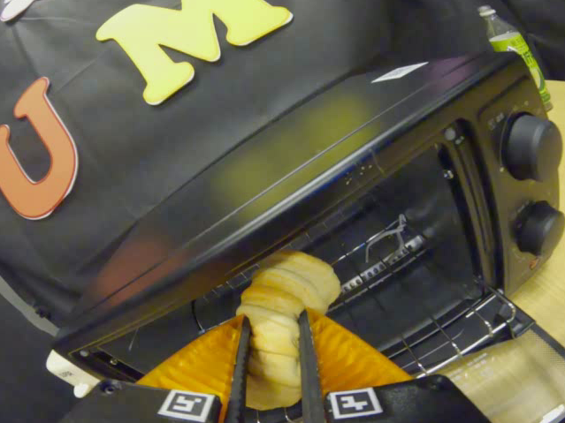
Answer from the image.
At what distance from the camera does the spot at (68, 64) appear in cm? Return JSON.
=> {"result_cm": 39.3}
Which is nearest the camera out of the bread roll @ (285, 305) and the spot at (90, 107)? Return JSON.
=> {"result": "bread roll @ (285, 305)"}
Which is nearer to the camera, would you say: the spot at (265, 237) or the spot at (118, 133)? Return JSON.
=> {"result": "spot at (265, 237)"}
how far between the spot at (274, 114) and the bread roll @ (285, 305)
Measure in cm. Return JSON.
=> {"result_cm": 45.3}
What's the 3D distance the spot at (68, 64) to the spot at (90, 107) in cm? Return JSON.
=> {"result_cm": 15.7}
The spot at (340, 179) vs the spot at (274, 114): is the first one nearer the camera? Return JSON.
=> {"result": true}
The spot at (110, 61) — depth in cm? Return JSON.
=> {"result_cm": 41.8}
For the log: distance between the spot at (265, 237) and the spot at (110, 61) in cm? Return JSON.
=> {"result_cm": 59.1}
